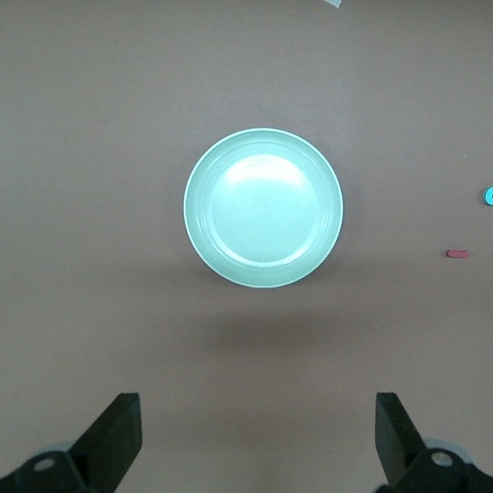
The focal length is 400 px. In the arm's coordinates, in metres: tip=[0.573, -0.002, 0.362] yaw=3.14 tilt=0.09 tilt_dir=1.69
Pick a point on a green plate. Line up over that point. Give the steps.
Green plate: pixel (262, 200)
Spot straight below the gripper: (273, 249)
Error right in the picture ≈ -0.013 m
Error up in the picture ≈ 0.063 m
Picture right, in the arm's axes = (cos(yaw), sin(yaw)) = (cos(3.14), sin(3.14)) = (-1.000, 0.002)
Picture up, in the arm's axes = (-sin(yaw), cos(yaw)) = (-0.002, -1.000)
Move = error right × picture right + error up × picture up = -0.013 × (-1.000, 0.002) + 0.063 × (-0.002, -1.000) = (0.013, -0.063) m
New position = tip + move = (0.573, -0.002) + (0.013, -0.063) = (0.586, -0.065) m
Length of the move = √(0.013² + (-0.063)²) = 0.064 m
Lined up before moving (within 0.02 m)? 0.064 ≥ 0.02, so no
